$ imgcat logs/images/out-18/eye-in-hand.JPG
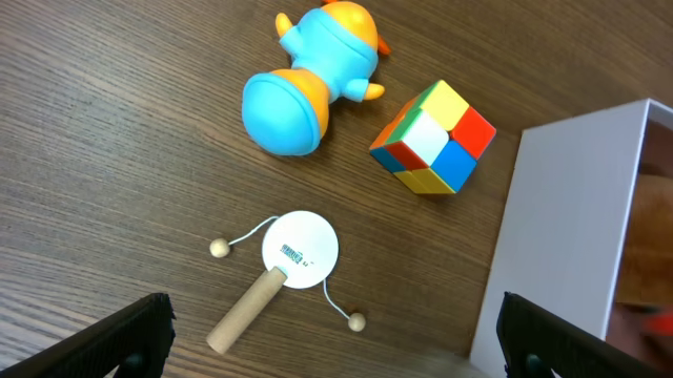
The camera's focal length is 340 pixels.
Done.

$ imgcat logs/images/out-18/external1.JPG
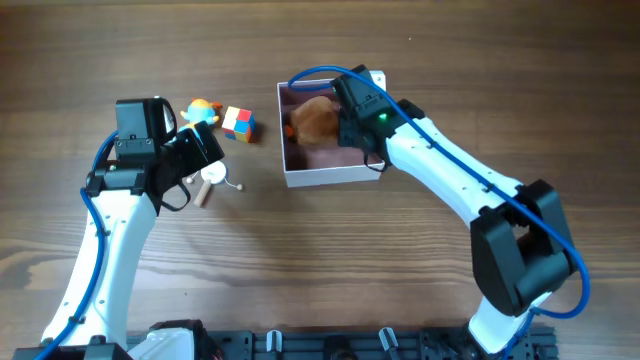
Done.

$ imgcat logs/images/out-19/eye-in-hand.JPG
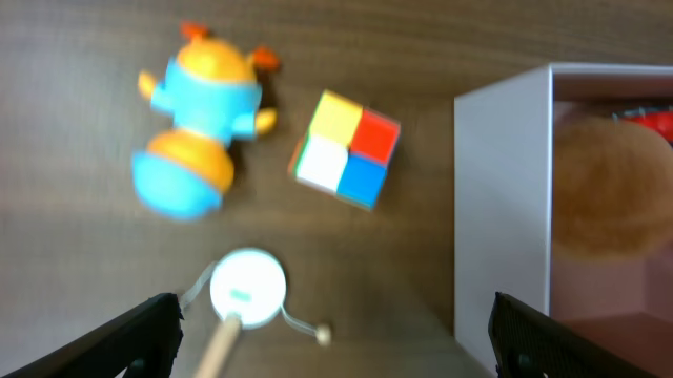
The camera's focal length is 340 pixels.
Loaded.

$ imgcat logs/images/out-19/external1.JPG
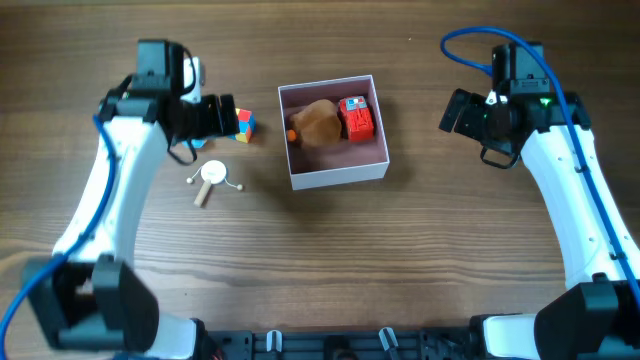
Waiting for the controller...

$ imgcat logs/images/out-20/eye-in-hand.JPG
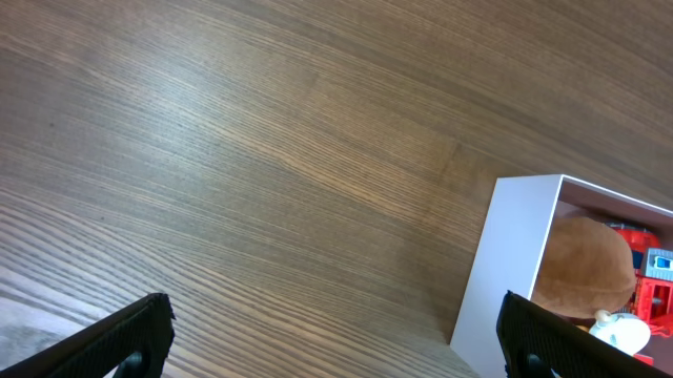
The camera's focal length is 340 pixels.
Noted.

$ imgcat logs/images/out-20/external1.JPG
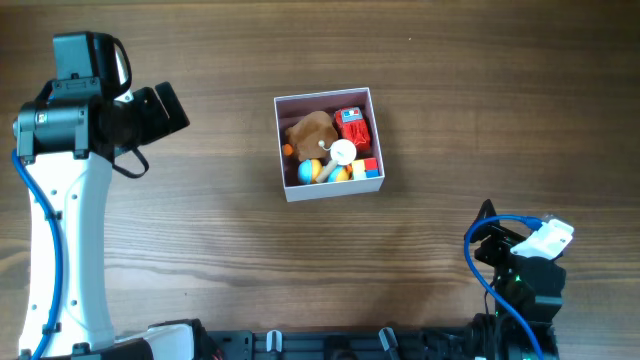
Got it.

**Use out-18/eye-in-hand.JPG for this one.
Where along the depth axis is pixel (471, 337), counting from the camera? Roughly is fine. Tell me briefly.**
Approximately 262 millimeters.

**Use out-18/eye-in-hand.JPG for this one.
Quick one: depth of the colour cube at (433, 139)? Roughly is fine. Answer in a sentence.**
That's 202 millimeters.

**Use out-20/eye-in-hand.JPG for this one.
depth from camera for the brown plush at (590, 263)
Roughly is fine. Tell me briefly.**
Roughly 296 millimeters.

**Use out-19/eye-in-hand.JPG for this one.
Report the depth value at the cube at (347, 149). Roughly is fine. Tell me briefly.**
About 195 millimeters.

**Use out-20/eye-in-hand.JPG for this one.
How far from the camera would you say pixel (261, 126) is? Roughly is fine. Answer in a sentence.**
I'd say 339 millimeters.

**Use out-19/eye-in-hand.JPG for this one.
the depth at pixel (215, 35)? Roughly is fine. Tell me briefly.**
Roughly 224 millimeters.

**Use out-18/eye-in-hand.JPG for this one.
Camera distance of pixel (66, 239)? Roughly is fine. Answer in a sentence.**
It's 195 millimeters away.

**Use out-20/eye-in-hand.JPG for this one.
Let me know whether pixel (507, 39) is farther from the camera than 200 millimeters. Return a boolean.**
true

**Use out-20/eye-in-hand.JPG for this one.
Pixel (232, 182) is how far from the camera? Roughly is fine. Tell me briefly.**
About 335 millimeters from the camera.

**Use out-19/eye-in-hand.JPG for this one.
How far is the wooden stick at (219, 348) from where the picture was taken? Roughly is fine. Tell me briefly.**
Roughly 224 millimeters.

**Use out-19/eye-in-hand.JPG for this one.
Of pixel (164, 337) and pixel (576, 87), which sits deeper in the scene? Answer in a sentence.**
Pixel (576, 87) sits farther back.

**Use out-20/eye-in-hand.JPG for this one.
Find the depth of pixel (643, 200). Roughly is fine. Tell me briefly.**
Estimated at 395 millimeters.

